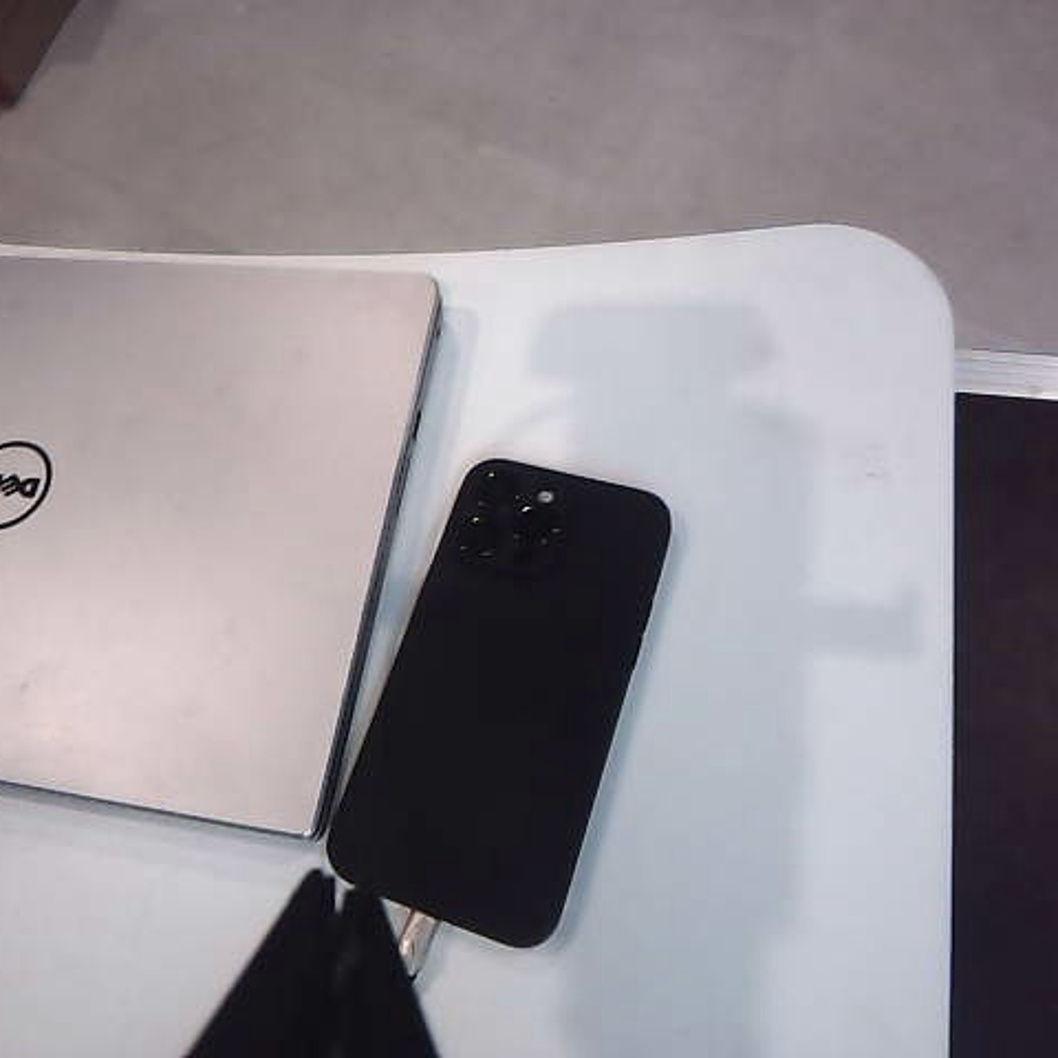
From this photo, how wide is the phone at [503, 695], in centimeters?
My estimate is 8.0 centimeters.
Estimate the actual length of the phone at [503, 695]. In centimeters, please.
I'd put the phone at [503, 695] at 16.3 centimeters.
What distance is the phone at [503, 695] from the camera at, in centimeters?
33.9 centimeters or so.
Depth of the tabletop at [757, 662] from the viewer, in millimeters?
343 millimeters, roughly.
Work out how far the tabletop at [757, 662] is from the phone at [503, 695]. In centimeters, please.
roughly 8.8 centimeters
